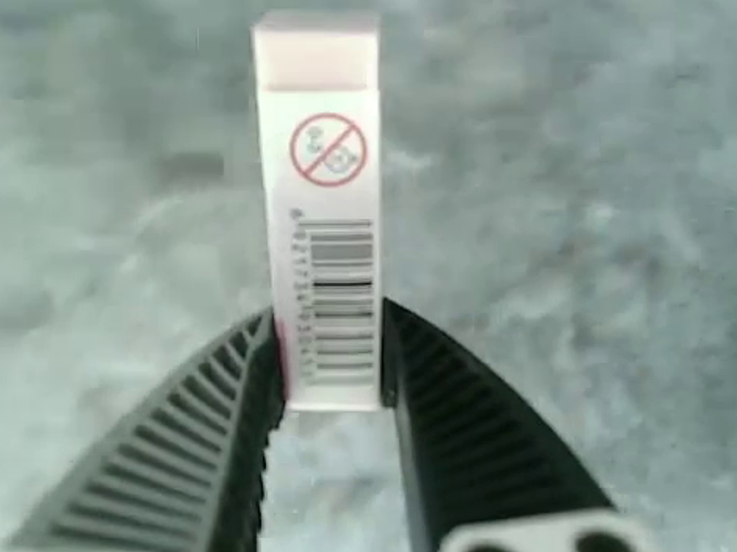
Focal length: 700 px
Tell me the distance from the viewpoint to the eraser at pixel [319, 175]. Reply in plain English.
The distance between the lens and the eraser at pixel [319, 175] is 109 millimeters.
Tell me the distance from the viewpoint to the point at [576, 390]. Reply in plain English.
The distance between the lens and the point at [576, 390] is 179 millimeters.
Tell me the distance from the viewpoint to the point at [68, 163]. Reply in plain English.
The distance between the lens and the point at [68, 163] is 175 millimeters.
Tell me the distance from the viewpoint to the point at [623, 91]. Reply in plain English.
The distance between the lens and the point at [623, 91] is 147 millimeters.
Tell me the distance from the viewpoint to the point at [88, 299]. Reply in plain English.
The distance between the lens and the point at [88, 299] is 192 millimeters.
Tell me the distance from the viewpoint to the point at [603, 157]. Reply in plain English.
The distance between the lens and the point at [603, 157] is 154 millimeters.
